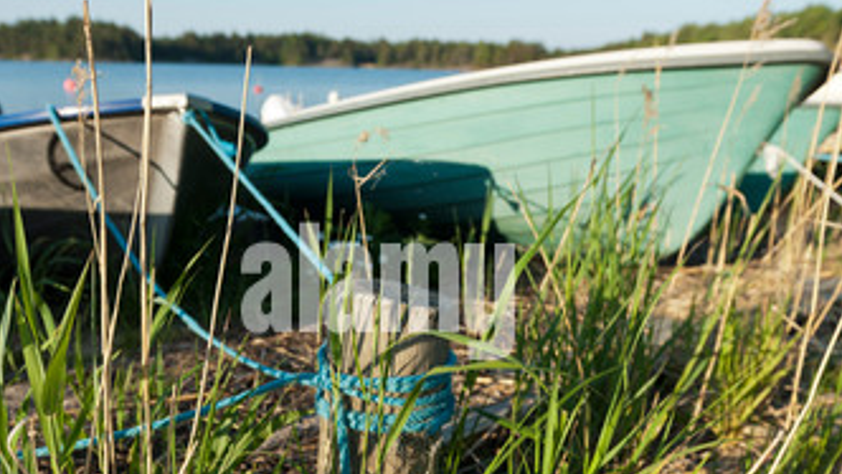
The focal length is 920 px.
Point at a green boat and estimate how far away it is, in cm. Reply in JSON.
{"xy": [549, 138], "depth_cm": 489.5}
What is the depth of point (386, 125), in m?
5.166
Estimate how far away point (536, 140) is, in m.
4.935
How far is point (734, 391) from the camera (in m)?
3.053
